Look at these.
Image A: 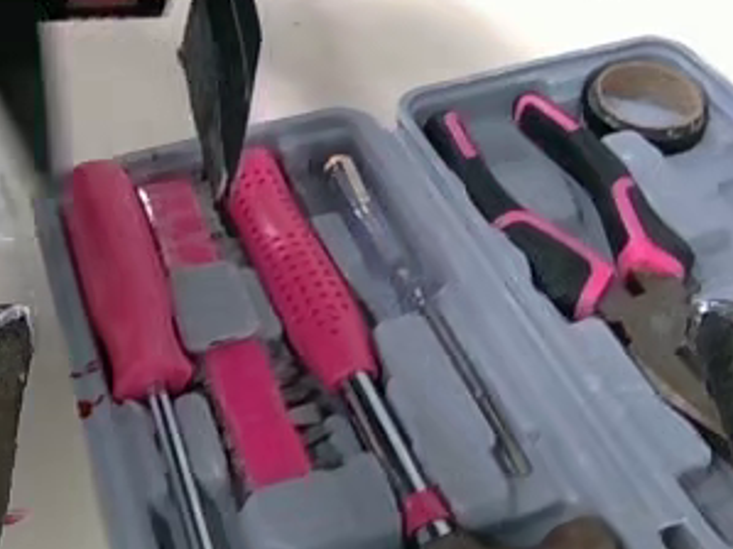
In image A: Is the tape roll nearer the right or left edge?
right
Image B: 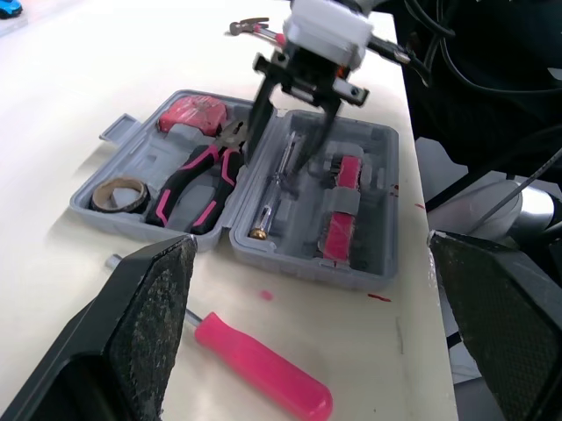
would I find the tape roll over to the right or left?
left
